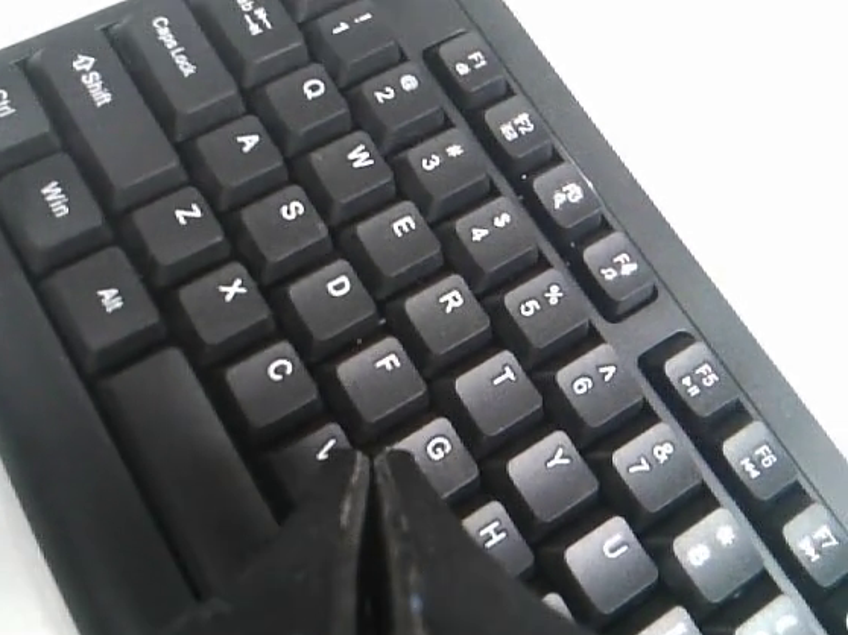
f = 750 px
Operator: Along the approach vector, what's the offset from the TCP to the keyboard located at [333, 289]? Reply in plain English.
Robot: The axial distance from the jaws to the keyboard located at [333, 289] is 1.8 in.
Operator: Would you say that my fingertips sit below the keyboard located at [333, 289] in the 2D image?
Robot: Yes.
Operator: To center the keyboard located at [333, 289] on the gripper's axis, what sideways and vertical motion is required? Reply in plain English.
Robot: The sideways and vertical offset from the gripper's axis to the keyboard located at [333, 289] is 0.3 in to the left and 1.1 in up.
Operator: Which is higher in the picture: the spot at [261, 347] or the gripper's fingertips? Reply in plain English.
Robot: The spot at [261, 347] is higher in the picture.
